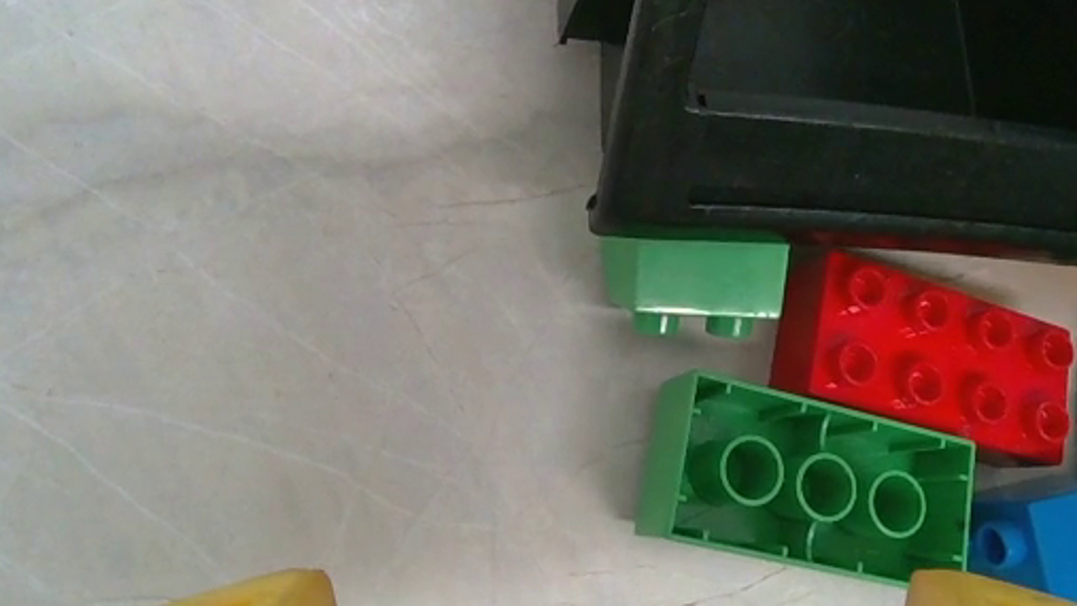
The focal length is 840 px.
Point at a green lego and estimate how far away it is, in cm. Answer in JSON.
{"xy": [661, 279], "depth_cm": 15.8}
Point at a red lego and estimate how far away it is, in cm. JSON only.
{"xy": [878, 341], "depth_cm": 17.4}
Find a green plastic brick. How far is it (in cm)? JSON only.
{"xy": [757, 470], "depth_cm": 16.2}
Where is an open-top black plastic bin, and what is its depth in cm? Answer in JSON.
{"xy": [997, 71], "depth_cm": 20.6}
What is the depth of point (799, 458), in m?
0.16
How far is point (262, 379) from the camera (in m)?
0.16
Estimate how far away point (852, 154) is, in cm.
15.0
